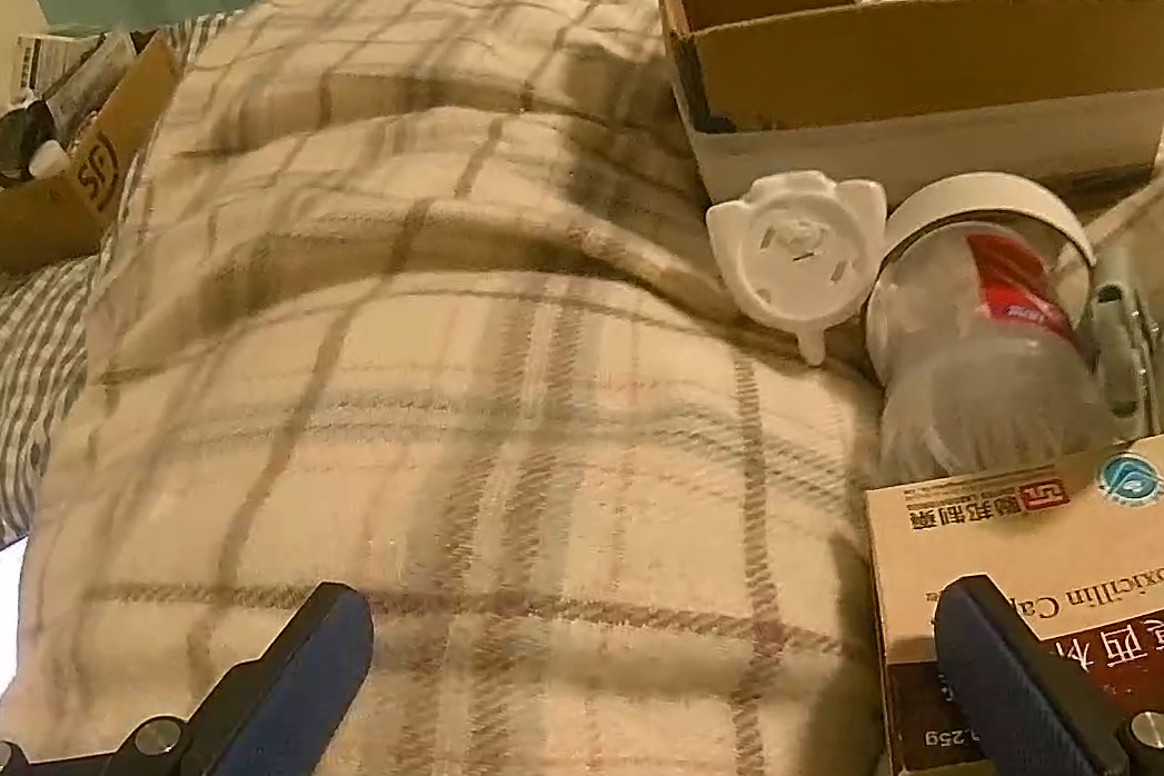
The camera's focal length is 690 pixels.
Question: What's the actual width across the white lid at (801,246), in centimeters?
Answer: 4.4 cm

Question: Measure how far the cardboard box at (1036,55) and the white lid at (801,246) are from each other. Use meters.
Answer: 0.134 m

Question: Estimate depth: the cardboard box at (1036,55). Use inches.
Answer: 7.9 in

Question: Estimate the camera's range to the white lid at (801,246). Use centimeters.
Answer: 18.2 cm

